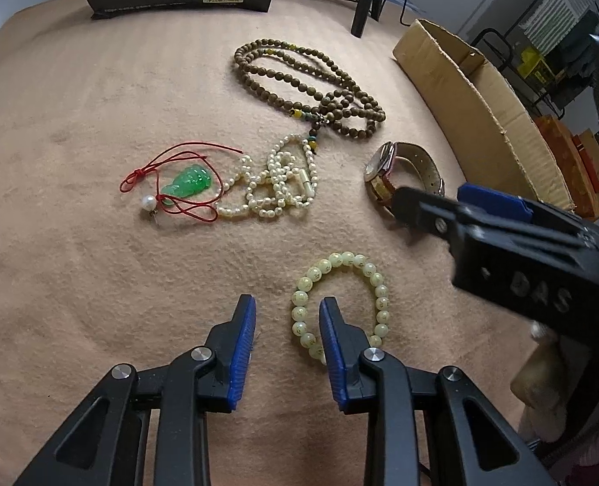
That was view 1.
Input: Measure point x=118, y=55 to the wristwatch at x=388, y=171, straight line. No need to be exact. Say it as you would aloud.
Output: Twenty-five centimetres
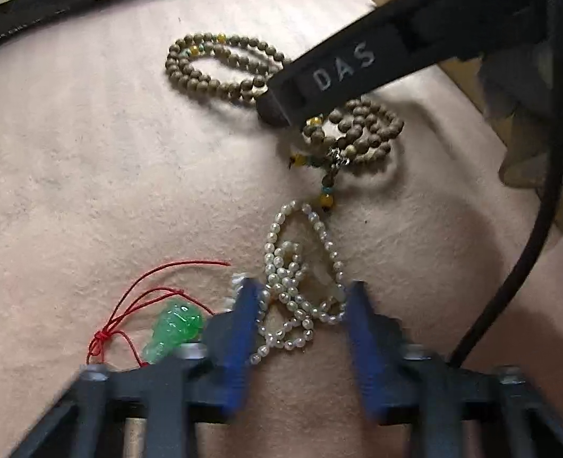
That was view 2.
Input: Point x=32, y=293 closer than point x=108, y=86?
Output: Yes
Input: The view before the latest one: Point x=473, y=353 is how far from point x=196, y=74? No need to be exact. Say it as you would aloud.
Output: Thirty centimetres
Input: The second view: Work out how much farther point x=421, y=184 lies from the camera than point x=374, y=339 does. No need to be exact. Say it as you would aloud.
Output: Eight centimetres
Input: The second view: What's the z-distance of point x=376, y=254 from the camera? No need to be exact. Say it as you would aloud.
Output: Fourteen centimetres
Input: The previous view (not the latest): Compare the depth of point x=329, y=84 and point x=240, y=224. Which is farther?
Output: Point x=329, y=84
